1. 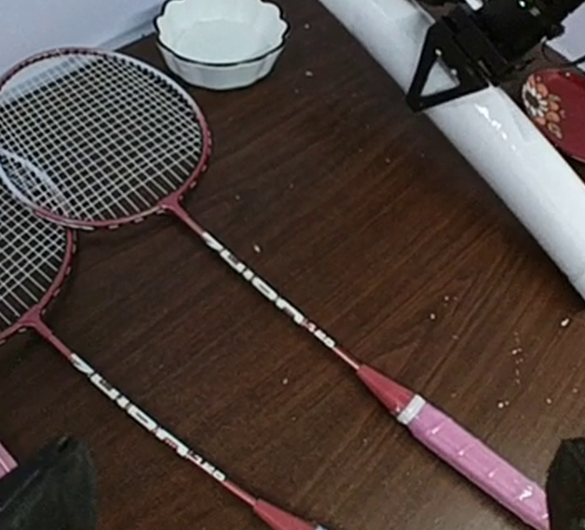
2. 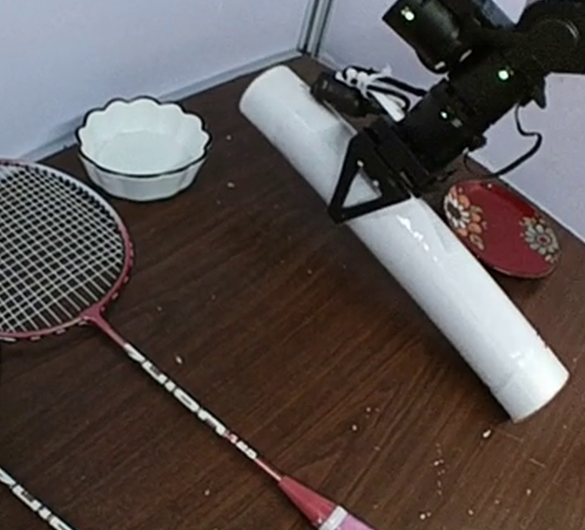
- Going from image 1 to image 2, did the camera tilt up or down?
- Up.
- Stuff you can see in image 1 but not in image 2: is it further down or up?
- Down.
